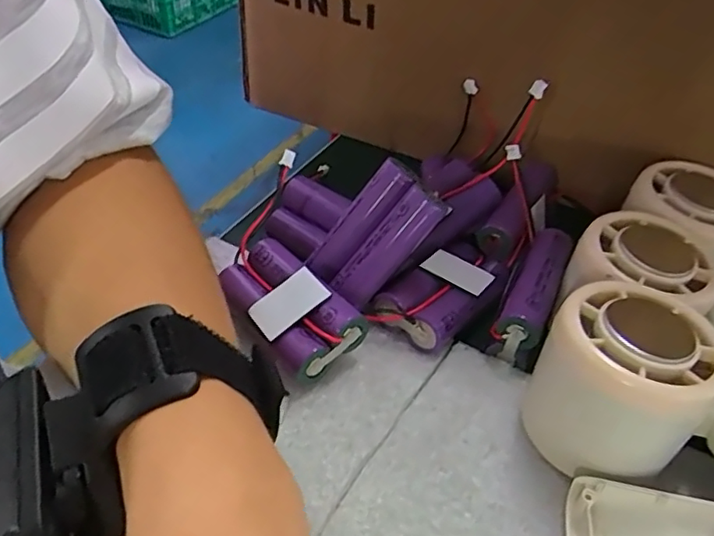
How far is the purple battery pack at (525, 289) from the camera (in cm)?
26.7
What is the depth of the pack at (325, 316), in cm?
25.2
